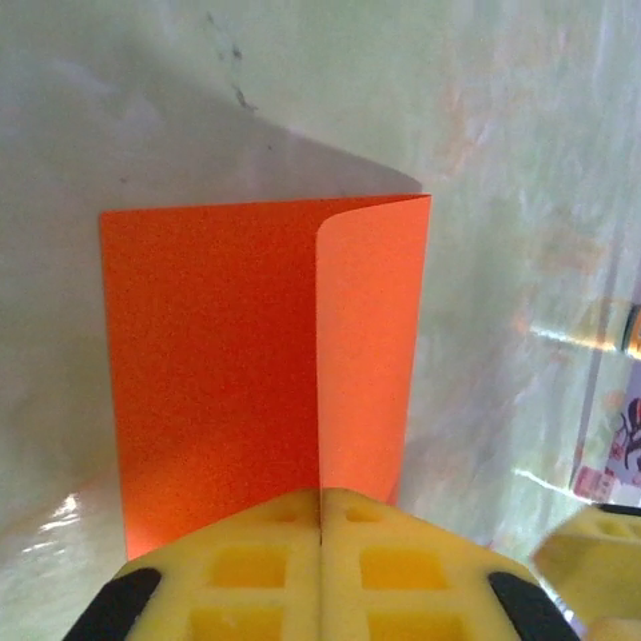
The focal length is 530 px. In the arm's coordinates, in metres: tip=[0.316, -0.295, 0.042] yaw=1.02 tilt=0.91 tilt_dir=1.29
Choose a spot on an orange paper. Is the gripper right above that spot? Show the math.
Orange paper: at (223, 362)
Going straight down, the gripper lands at: (308, 477)
Gap right in the picture: about -0.011 m
Gap up in the picture: about 0.023 m
Picture right, in the arm's axes = (cos(yaw), sin(yaw)) = (cos(1.02), sin(1.02)) = (0.523, 0.852)
Picture up, in the arm's axes = (-sin(yaw), cos(yaw)) = (-0.852, 0.523)
Move = gap right * picture right + gap up * picture up = -0.011 * (0.523, 0.852) + 0.023 * (-0.852, 0.523) = (-0.025, 0.003) m
Target = tip + move = (0.316, -0.295) + (-0.025, 0.003) = (0.291, -0.292) m
Length of the move = sqrt((-0.025)^2 + 0.003^2) = 0.025 m
Lined up (within 0.02 m)? 0.025 >= 0.02, so no
